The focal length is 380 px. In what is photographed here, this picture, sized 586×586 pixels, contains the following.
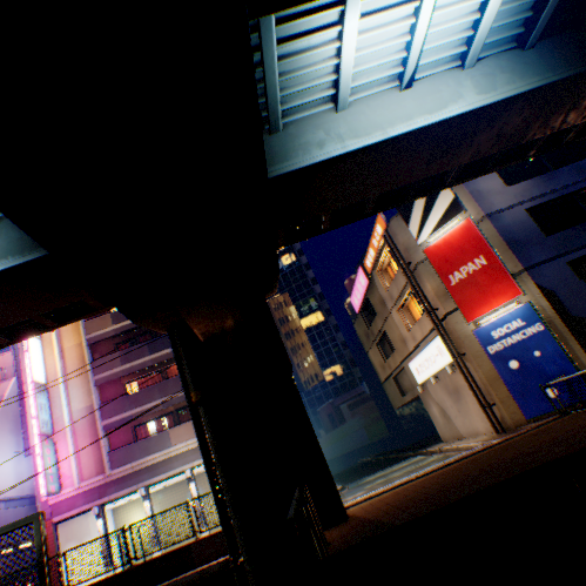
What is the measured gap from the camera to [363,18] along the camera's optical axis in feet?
26.7

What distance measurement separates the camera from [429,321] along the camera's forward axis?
20576 mm

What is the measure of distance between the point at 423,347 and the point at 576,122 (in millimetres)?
13444

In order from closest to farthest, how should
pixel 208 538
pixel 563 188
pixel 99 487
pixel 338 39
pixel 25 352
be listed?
1. pixel 338 39
2. pixel 208 538
3. pixel 563 188
4. pixel 99 487
5. pixel 25 352

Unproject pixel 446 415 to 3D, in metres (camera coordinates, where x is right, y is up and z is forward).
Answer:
(9.23, -7.38, 22.52)

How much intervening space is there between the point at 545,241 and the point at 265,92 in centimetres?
1478

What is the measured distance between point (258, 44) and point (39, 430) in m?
24.3

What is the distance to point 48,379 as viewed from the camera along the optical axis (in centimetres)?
2489

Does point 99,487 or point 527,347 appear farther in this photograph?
point 99,487

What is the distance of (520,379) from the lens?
53.2 feet

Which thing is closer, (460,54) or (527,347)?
(460,54)

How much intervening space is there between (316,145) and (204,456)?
9199 millimetres

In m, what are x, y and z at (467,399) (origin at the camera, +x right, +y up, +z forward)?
(9.00, -5.54, 19.39)

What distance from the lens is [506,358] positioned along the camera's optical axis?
16.6 metres

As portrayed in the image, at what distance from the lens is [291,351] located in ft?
172

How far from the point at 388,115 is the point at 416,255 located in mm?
11340

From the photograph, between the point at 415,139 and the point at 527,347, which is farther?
the point at 527,347

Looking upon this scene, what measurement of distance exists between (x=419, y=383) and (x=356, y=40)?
2061 cm

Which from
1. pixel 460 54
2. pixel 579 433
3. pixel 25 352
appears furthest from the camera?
pixel 25 352

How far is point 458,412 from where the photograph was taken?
20.9 m

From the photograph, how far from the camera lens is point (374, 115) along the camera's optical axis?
955 centimetres

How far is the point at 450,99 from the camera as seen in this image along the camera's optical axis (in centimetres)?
970

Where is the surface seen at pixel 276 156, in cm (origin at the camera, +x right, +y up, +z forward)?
(-40, 321, 910)
